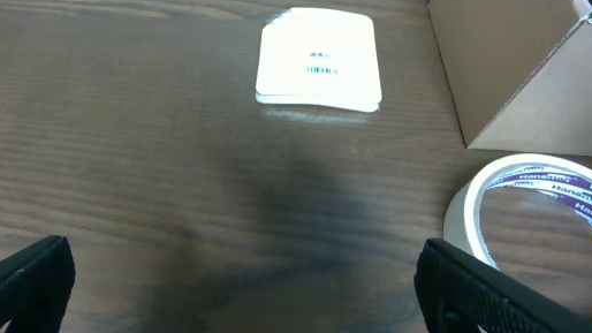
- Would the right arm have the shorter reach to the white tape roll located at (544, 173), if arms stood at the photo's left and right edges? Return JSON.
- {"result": "yes"}
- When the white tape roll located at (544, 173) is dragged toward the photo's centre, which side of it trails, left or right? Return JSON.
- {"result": "right"}
